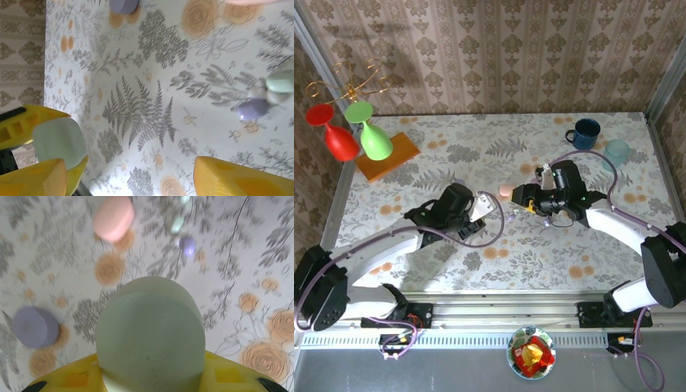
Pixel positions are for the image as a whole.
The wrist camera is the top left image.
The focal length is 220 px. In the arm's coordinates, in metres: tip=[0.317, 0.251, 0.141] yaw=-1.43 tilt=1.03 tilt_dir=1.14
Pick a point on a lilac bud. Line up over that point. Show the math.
Lilac bud: pixel (253, 110)
Spot straight below the gripper: (264, 132)
Error right in the picture ≈ -0.002 m
Error up in the picture ≈ 0.017 m
Picture right, in the arm's axes = (cos(yaw), sin(yaw)) = (cos(-1.43), sin(-1.43)) = (0.140, -0.990)
Picture up, in the arm's axes = (-sin(yaw), cos(yaw)) = (0.990, 0.140)
Move = error right * picture right + error up * picture up = -0.002 * (0.140, -0.990) + 0.017 * (0.990, 0.140) = (0.017, 0.004) m
Goal = tip + move = (0.317, 0.251) + (0.017, 0.004) = (0.334, 0.255) m
Length of the move = sqrt(0.017^2 + 0.004^2) = 0.017 m
Lined up before moving (within 0.02 m)? 0.017 < 0.02, so yes
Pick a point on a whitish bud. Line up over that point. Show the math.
Whitish bud: pixel (269, 96)
Spot straight below the gripper: (264, 132)
Error right in the picture ≈ 0.009 m
Error up in the picture ≈ 0.027 m
Picture right, in the arm's axes = (cos(yaw), sin(yaw)) = (cos(-1.43), sin(-1.43)) = (0.140, -0.990)
Picture up, in the arm's axes = (-sin(yaw), cos(yaw)) = (0.990, 0.140)
Move = error right * picture right + error up * picture up = 0.009 * (0.140, -0.990) + 0.027 * (0.990, 0.140) = (0.028, -0.005) m
Goal = tip + move = (0.317, 0.251) + (0.028, -0.005) = (0.345, 0.246) m
Length of the move = sqrt(0.028^2 + (-0.005)^2) = 0.028 m
Lined up before moving (within 0.02 m)? 0.028 >= 0.02, so no
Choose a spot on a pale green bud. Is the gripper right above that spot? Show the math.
Pale green bud: pixel (285, 82)
Spot straight below the gripper: (264, 132)
Error right in the picture ≈ 0.020 m
Error up in the picture ≈ 0.037 m
Picture right, in the arm's axes = (cos(yaw), sin(yaw)) = (cos(-1.43), sin(-1.43)) = (0.140, -0.990)
Picture up, in the arm's axes = (-sin(yaw), cos(yaw)) = (0.990, 0.140)
Move = error right * picture right + error up * picture up = 0.020 * (0.140, -0.990) + 0.037 * (0.990, 0.140) = (0.039, -0.015) m
Goal = tip + move = (0.317, 0.251) + (0.039, -0.015) = (0.356, 0.236) m
Length of the move = sqrt(0.039^2 + (-0.015)^2) = 0.042 m
Lined up (within 0.02 m)? 0.042 >= 0.02, so no
